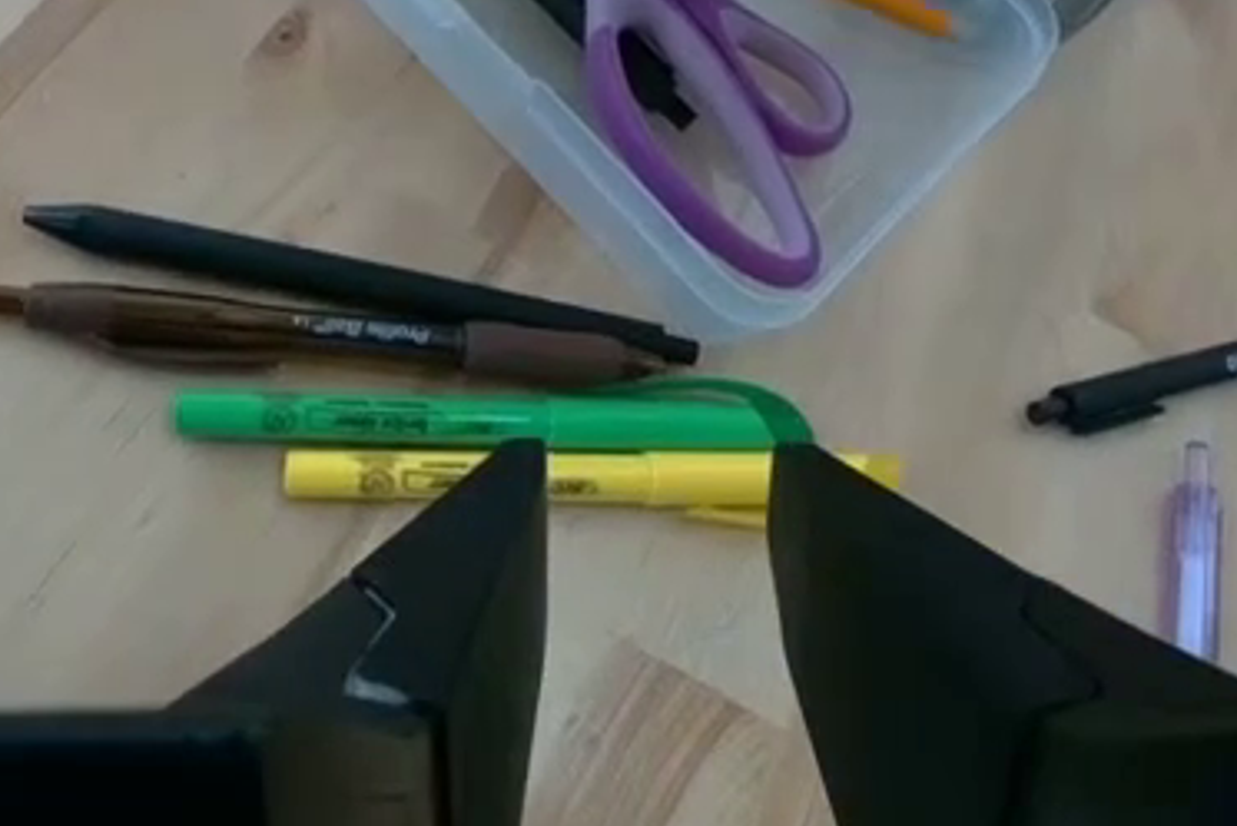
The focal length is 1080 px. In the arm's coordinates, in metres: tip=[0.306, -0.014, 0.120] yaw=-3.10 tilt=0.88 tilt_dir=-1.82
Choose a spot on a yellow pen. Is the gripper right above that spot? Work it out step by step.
Yellow pen: pixel (711, 482)
Spot straight below the gripper: (415, 668)
Offset right in the image ≈ 0.060 m
Offset up in the image ≈ 0.041 m
Image right, in the arm's axes = (cos(yaw), sin(yaw)) = (cos(-3.10), sin(-3.10)) = (-0.999, -0.042)
Image up, in the arm's axes = (-sin(yaw), cos(yaw)) = (0.042, -0.999)
Move = offset right × image right + offset up × image up = 0.060 × (-0.999, -0.042) + 0.041 × (0.042, -0.999) = (-0.058, -0.043) m
New position = tip + move = (0.306, -0.014) + (-0.058, -0.043) = (0.248, -0.057) m
Distance to move = √((-0.058)² + (-0.043)²) = 0.072 m
Lined up (within 0.02 m)? 0.072 ≥ 0.02, so no
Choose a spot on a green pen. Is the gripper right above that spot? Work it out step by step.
Green pen: pixel (578, 422)
Spot straight below the gripper: (415, 668)
Offset right in the image ≈ 0.029 m
Offset up in the image ≈ 0.051 m
Image right, in the arm's axes = (cos(yaw), sin(yaw)) = (cos(-3.10), sin(-3.10)) = (-0.999, -0.042)
Image up, in the arm's axes = (-sin(yaw), cos(yaw)) = (0.042, -0.999)
Move = offset right × image right + offset up × image up = 0.029 × (-0.999, -0.042) + 0.051 × (0.042, -0.999) = (-0.027, -0.052) m
New position = tip + move = (0.306, -0.014) + (-0.027, -0.052) = (0.279, -0.066) m
Distance to move = √((-0.027)² + (-0.052)²) = 0.059 m
Lined up (within 0.02 m)? 0.059 ≥ 0.02, so no
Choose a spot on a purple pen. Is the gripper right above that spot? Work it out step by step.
Purple pen: pixel (1198, 515)
Spot straight below the gripper: (415, 668)
Offset right in the image ≈ 0.199 m
Offset up in the image ≈ 0.046 m
Image right, in the arm's axes = (cos(yaw), sin(yaw)) = (cos(-3.10), sin(-3.10)) = (-0.999, -0.042)
Image up, in the arm's axes = (-sin(yaw), cos(yaw)) = (0.042, -0.999)
Move = offset right × image right + offset up × image up = 0.199 × (-0.999, -0.042) + 0.046 × (0.042, -0.999) = (-0.197, -0.054) m
New position = tip + move = (0.306, -0.014) + (-0.197, -0.054) = (0.109, -0.068) m
Distance to move = √((-0.197)² + (-0.054)²) = 0.204 m
Lined up (within 0.02 m)? 0.204 ≥ 0.02, so no
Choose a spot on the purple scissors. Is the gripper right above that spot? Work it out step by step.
Purple scissors: pixel (654, 1)
Spot straight below the gripper: (415, 668)
Offset right in the image ≈ 0.044 m
Offset up in the image ≈ 0.159 m
Image right, in the arm's axes = (cos(yaw), sin(yaw)) = (cos(-3.10), sin(-3.10)) = (-0.999, -0.042)
Image up, in the arm's axes = (-sin(yaw), cos(yaw)) = (0.042, -0.999)
Move = offset right × image right + offset up × image up = 0.044 × (-0.999, -0.042) + 0.159 × (0.042, -0.999) = (-0.037, -0.161) m
New position = tip + move = (0.306, -0.014) + (-0.037, -0.161) = (0.269, -0.175) m
Distance to move = √((-0.037)² + (-0.161)²) = 0.165 m
Lined up (within 0.02 m)? 0.165 ≥ 0.02, so no
